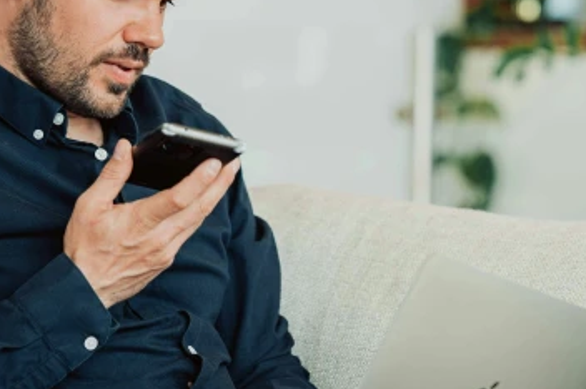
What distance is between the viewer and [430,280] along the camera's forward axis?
118 centimetres

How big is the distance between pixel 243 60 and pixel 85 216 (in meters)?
2.67

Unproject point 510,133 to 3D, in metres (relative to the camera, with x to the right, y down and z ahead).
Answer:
(0.60, -0.17, 4.23)

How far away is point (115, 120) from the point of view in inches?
70.9

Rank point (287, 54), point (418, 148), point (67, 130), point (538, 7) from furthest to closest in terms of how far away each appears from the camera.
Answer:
1. point (538, 7)
2. point (287, 54)
3. point (418, 148)
4. point (67, 130)

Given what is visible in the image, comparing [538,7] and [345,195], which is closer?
[345,195]

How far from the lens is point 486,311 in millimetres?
1219

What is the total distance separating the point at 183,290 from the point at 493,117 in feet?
8.71

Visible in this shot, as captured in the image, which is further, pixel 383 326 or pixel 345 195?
pixel 345 195

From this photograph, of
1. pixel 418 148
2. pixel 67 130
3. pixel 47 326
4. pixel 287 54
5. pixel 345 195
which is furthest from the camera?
pixel 287 54

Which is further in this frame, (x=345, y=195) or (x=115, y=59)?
(x=345, y=195)

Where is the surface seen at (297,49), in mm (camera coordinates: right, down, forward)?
(11, -393, 4118)

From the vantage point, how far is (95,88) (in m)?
1.74

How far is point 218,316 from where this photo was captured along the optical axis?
185 centimetres

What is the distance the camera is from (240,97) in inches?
164

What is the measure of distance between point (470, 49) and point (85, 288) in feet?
11.5

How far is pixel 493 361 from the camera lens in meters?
1.24

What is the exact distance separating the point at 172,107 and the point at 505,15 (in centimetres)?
351

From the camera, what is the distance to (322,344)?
6.14 feet

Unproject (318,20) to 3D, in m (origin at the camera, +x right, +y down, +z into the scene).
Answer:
(0.10, -0.66, 5.79)

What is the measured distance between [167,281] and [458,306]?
0.60m

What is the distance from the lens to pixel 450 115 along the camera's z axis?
4423 millimetres

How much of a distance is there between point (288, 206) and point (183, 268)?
36 centimetres
